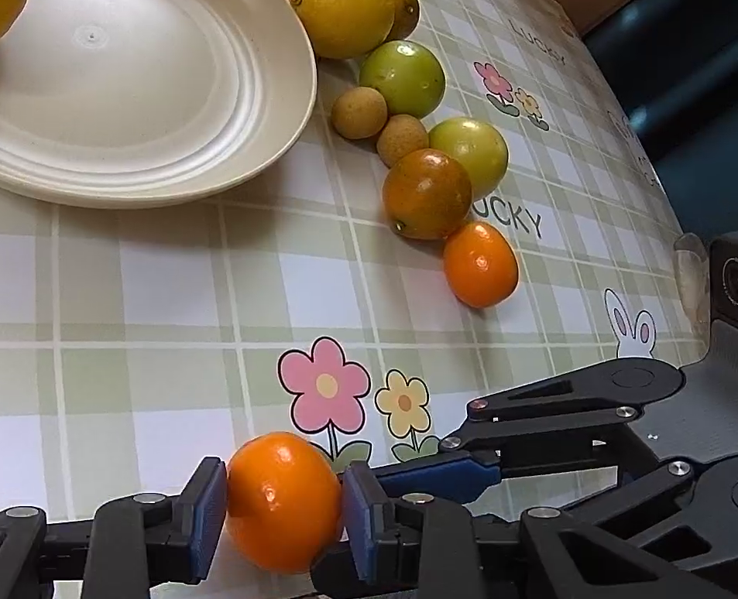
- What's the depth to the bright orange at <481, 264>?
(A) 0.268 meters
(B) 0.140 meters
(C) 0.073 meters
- A
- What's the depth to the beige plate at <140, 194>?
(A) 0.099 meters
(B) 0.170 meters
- B
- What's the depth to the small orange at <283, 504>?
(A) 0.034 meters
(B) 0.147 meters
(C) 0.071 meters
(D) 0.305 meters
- B
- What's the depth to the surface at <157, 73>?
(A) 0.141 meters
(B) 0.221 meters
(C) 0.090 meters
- B
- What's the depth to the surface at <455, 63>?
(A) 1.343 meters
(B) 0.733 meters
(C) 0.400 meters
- C
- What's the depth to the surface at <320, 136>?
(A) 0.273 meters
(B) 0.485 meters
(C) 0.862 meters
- A
